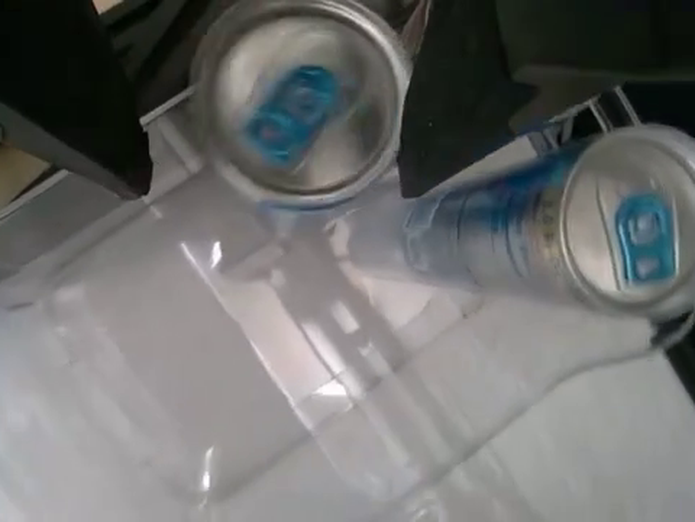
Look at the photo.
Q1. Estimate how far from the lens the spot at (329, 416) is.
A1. 25.6 cm

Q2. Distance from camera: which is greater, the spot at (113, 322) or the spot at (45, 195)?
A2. the spot at (113, 322)

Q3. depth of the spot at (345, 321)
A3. 25.7 cm

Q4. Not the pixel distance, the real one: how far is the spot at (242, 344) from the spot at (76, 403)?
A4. 8.9 cm

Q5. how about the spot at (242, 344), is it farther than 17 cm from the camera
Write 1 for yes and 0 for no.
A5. 1

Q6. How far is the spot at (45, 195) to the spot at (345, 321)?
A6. 15.8 cm

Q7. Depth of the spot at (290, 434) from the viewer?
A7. 25.1 cm

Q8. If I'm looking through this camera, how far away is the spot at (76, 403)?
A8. 23.0 cm

